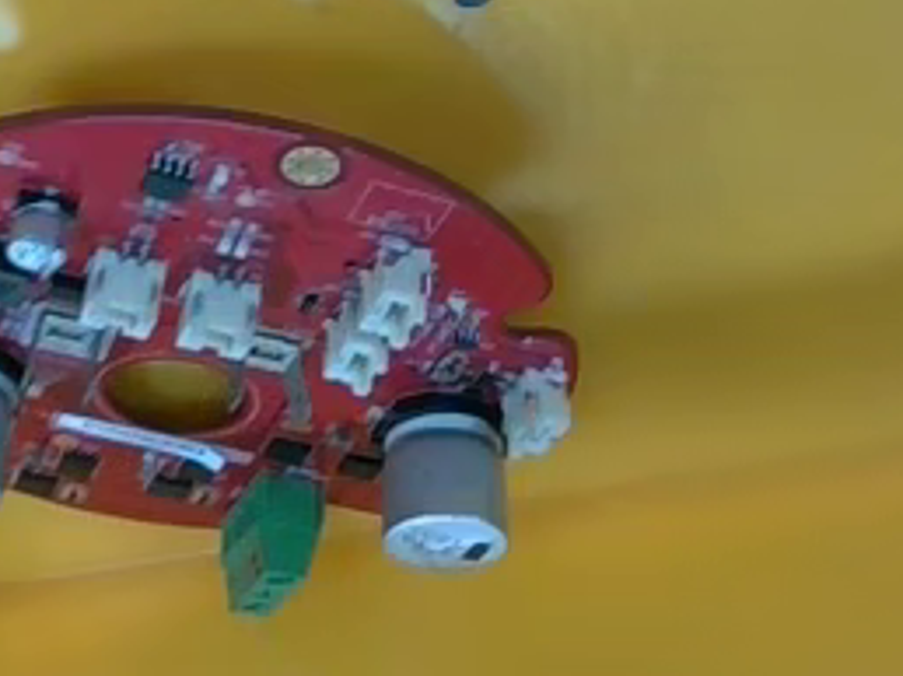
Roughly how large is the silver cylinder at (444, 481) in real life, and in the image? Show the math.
Actual size ≈ 2.1 cm
Opposite edges: (444, 411), (444, 569)
Size in the image = 569 − 411 = 158 px
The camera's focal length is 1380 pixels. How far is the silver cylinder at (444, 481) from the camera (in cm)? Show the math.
Distance from the camera = focal length × actual size ÷ size in the image = 1380 × 2.1 ÷ 158 = 18.3 cm
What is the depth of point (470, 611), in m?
0.202
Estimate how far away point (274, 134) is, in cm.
14.0
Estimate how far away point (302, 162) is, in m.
0.143
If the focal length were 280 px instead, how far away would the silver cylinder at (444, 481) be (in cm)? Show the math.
Distance from the camera = focal length × actual size ÷ size in the image = 280 × 2.1 ÷ 158 = 3.7 cm
